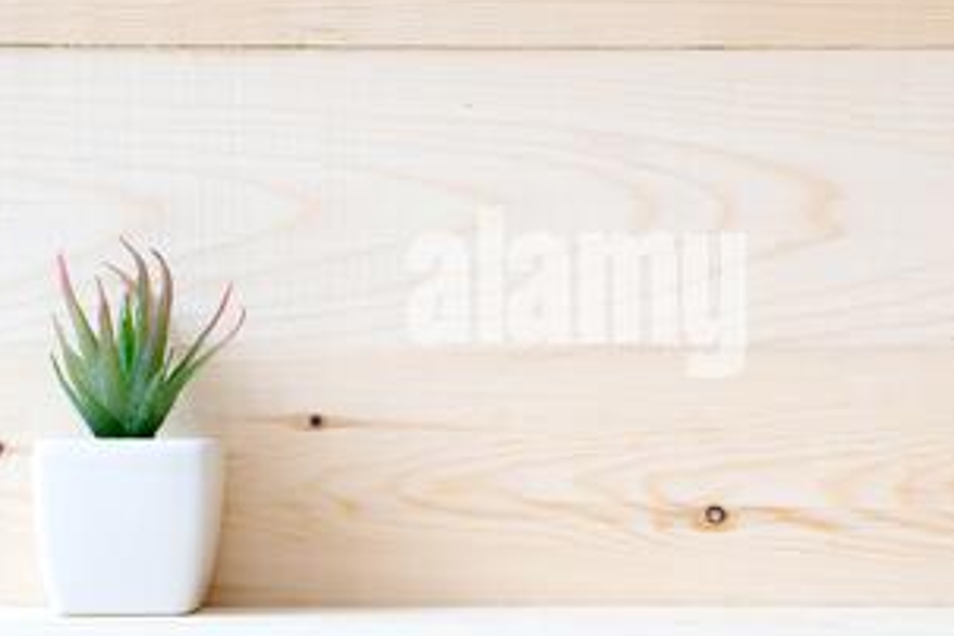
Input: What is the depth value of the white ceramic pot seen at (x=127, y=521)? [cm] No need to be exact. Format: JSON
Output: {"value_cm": 94}
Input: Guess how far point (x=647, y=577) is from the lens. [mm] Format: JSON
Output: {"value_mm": 992}
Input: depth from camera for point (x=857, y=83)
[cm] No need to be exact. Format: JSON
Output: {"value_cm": 99}
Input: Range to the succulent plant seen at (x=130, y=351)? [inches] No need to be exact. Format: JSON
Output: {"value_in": 38}
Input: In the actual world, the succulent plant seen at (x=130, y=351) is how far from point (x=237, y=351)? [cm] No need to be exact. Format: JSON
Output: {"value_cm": 5}
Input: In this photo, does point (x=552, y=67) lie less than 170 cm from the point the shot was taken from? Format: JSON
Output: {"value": true}
